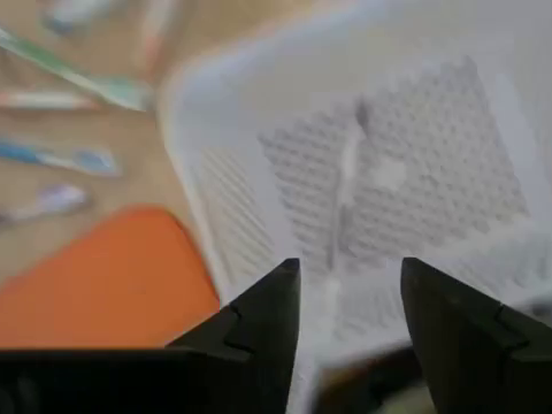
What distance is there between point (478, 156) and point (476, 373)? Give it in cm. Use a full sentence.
The distance from point (478, 156) to point (476, 373) is 19.1 centimetres.
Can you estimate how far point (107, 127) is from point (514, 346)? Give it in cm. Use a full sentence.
The Euclidean distance from point (514, 346) to point (107, 127) measures 29.6 centimetres.
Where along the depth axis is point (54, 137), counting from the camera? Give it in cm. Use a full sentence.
The distance from the camera to point (54, 137) is 30.1 centimetres.
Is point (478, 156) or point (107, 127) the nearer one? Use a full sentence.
Comparing point (478, 156) and point (107, 127), the smaller distance from the camera belongs to point (478, 156).
